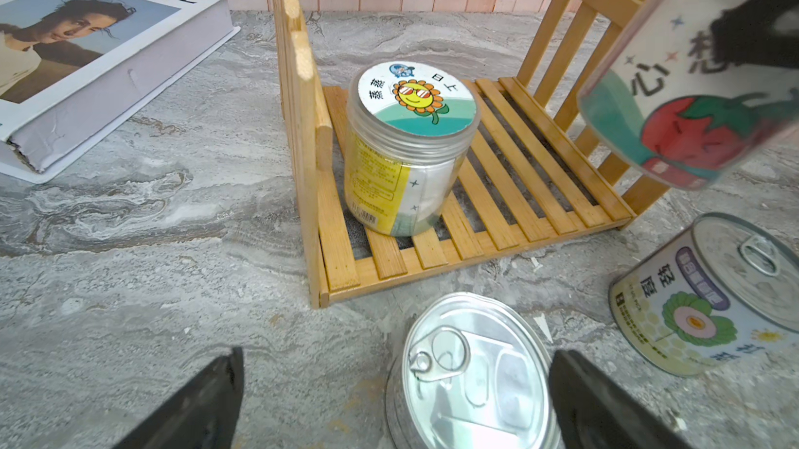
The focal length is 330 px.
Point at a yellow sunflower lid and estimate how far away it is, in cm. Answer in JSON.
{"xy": [416, 97], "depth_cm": 19.9}
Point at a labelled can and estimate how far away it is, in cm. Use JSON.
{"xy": [723, 296], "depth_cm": 18.2}
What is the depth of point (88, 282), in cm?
20.5
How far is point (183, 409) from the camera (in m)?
0.072
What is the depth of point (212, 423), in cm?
8.1
